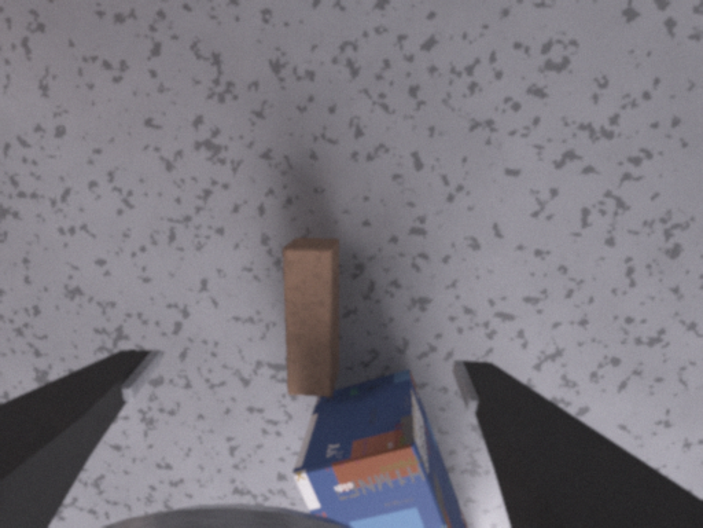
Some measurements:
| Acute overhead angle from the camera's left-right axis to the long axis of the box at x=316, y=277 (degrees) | 90 |
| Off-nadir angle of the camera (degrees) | 15 |
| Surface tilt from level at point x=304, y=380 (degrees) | 0 |
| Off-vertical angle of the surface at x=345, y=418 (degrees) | 0 |
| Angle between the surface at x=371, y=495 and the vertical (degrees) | 90 |
